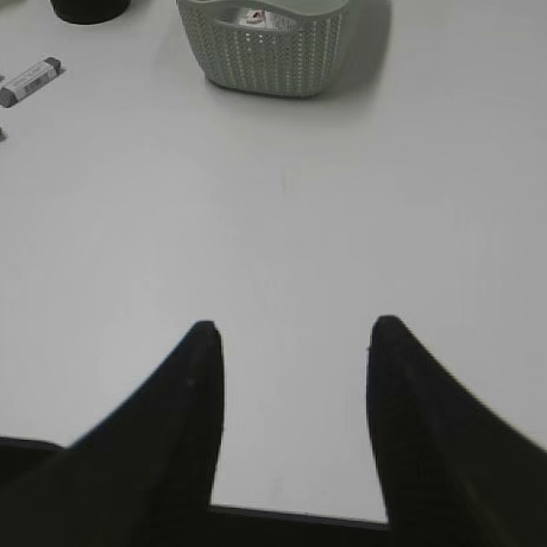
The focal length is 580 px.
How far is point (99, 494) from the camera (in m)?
0.064
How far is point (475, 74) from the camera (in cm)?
53.1
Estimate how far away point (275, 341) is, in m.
0.370
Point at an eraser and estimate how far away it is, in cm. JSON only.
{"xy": [29, 82], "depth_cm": 51.0}
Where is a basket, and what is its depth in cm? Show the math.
Pixel: (266, 35)
Endpoints: (188, 36), (352, 36)
Apparent size = 352 - 188 = 164 px
Physical size ~ 13.5 cm
Depth = focal length * physical size / apparent size = 580 * 13.5 / 164 = 47.7 cm
